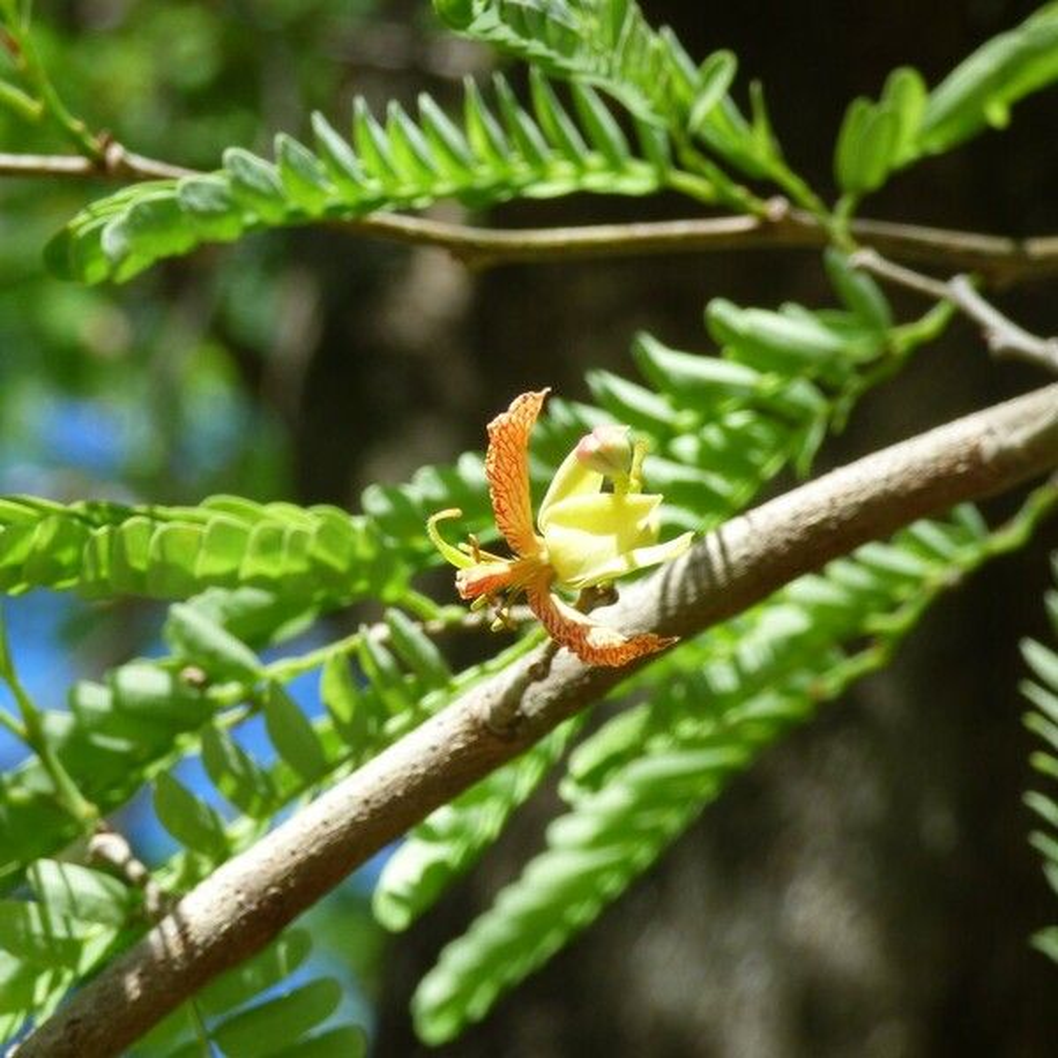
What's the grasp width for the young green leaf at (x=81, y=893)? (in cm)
0.6 cm
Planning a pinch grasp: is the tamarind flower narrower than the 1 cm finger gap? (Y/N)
N
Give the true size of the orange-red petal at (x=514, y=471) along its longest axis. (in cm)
1.6 cm
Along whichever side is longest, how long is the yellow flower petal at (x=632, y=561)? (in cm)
1.4 cm
